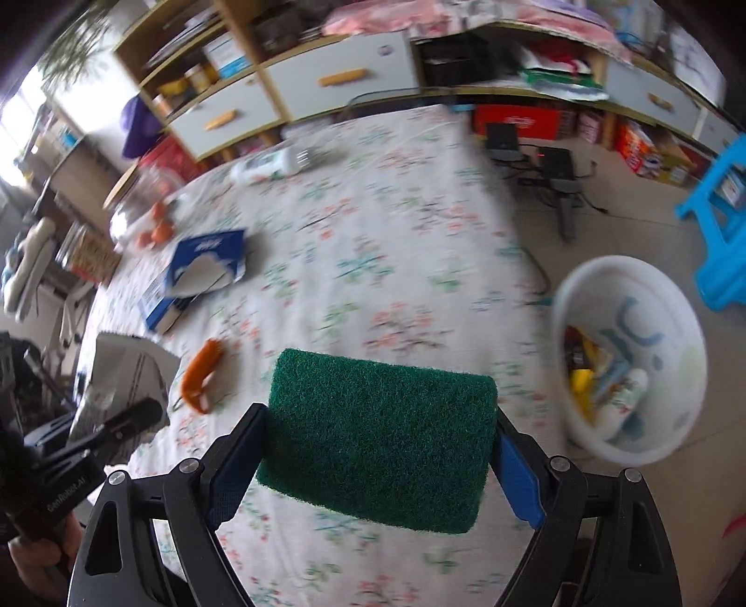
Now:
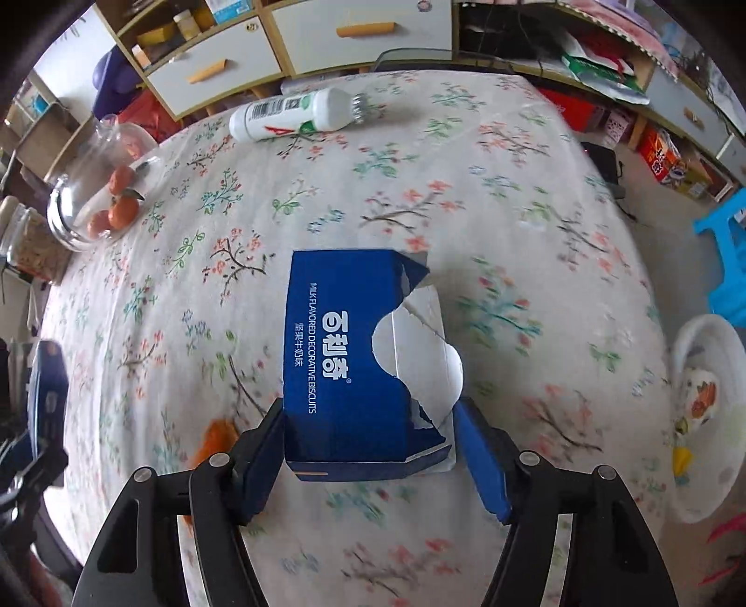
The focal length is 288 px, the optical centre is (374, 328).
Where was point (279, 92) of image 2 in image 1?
[278, 138]
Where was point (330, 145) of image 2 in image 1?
[291, 184]
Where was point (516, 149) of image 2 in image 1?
[405, 165]
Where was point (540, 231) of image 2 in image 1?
[404, 215]
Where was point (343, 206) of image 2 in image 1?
[291, 220]
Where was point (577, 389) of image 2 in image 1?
[417, 304]
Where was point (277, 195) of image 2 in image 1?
[258, 218]
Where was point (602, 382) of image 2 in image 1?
[441, 300]
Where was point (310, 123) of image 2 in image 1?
[278, 171]
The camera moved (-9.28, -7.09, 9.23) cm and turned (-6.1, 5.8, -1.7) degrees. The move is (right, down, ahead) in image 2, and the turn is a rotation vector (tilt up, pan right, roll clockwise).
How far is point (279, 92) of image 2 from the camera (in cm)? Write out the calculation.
Match in image 1: (278, 138)
Lens distortion: too large to triangulate
Depth by eye ≈ 54.2 cm
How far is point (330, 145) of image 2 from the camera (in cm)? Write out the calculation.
Match in image 1: (291, 184)
Lens distortion: too large to triangulate
Depth by eye ≈ 18.7 cm
